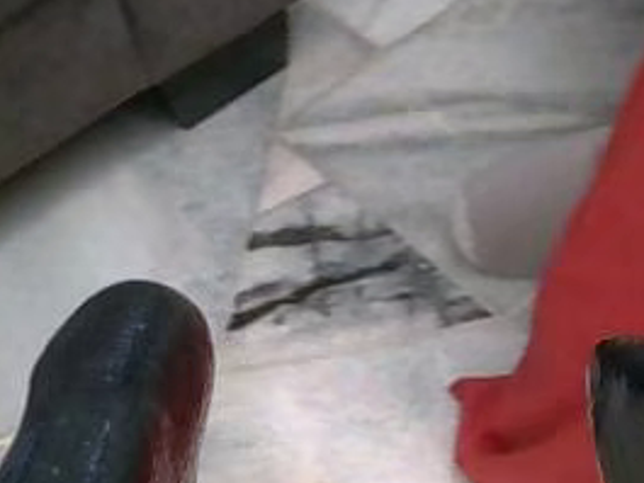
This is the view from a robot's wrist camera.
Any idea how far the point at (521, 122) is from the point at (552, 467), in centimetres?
~37.0 cm
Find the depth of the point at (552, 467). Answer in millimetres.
~557 mm
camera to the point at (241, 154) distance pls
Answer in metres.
~0.861 m
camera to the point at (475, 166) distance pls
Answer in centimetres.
~82.5 cm
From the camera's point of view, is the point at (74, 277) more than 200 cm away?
No
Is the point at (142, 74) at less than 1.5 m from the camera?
Yes
